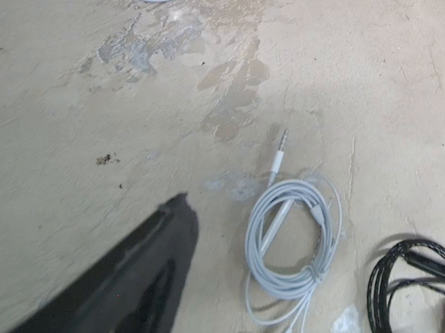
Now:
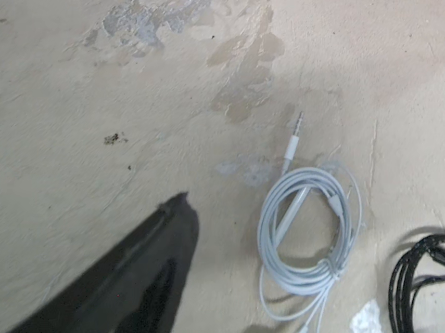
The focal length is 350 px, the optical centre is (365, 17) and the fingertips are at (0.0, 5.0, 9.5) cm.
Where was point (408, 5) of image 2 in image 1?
[382, 34]
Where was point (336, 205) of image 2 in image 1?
[318, 215]
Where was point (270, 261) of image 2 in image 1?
[257, 269]
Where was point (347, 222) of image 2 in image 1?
[328, 231]
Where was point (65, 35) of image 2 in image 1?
[61, 63]
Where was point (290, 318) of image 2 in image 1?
[276, 321]
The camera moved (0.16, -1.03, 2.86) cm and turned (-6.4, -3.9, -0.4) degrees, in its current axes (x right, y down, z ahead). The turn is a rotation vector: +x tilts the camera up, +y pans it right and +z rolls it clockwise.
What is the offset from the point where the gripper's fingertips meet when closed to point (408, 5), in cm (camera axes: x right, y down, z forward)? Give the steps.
In image 1: (382, 34)
Lens distortion: small, but non-square pixels can throw off triangulation
Depth ≈ 25.7 cm
Right of the camera = (x − centre x) × depth / focal length = (408 − 365) × 25.7 / 350 = 3.2 cm
Down from the camera = (y − centre y) × depth / focal length = (5 − 17) × 25.7 / 350 = -0.9 cm
Offset = (right, down, depth) − fingertips = (3.2, -0.9, 25.7) − (0.0, 5.0, 9.5) = (3.2, -5.9, 16.2) cm
Between the fingers? no
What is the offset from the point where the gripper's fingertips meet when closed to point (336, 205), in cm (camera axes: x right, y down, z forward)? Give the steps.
In image 1: (318, 215)
Lens distortion: small
Corrected for the turn = (318, 215) rotated by (6.4, 3.9, 0.4) degrees = (343, 165)
Disparity in y = 165 − 205 = -40 px
Pixels from centre = 165 − 17 = 148 px
Depth = (focal length × move down − pixels from centre × move ahead) / disparity = (350 × (-1.03) − 148 × 2.86) / (-40) = (-360.5 − 423.28) / (-40) = -783.78 / (-40) = 19.6 cm
Right of the camera ≈ -1.6 cm
Down from the camera ≈ 9.9 cm
Offset = (right, down, depth) − fingertips = (-1.6, 9.9, 19.6) − (0.0, 5.0, 9.5) = (-1.6, 4.9, 10.1) cm
Between the fingers? no
